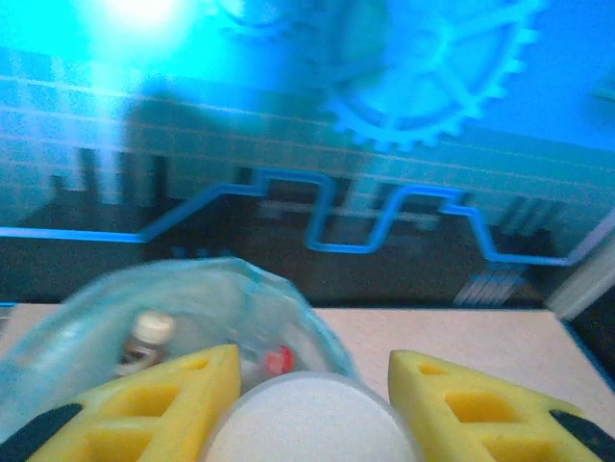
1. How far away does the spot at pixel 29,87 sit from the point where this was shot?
In this image, the depth of the spot at pixel 29,87 is roughly 39.6 cm.
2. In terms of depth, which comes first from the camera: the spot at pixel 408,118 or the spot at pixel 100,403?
The spot at pixel 408,118 and the spot at pixel 100,403 differ in depth, and the closer of them is the spot at pixel 100,403.
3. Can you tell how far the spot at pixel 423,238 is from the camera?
In this image, the depth of the spot at pixel 423,238 is roughly 66.9 cm.
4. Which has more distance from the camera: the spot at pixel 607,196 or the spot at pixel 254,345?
Checking the spot at pixel 254,345 against the spot at pixel 607,196, the farther from the camera turns out to be the spot at pixel 607,196.
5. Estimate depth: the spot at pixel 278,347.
From the lens, the spot at pixel 278,347 is about 35.4 cm away.
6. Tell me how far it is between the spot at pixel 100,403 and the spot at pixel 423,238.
The straight-line distance between the spot at pixel 100,403 and the spot at pixel 423,238 is 65.3 cm.
